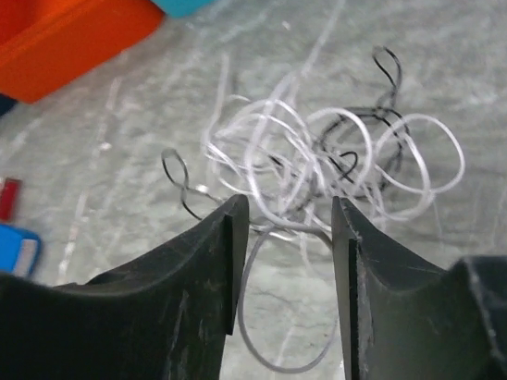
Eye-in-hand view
> With x growing to the right, is centre_x minus the orange bin located at (x=48, y=21)'s x greater than zero?
yes
> Looking at this photo directly, which side of the picture is the orange bin located at (x=48, y=21) on, left or right?
left
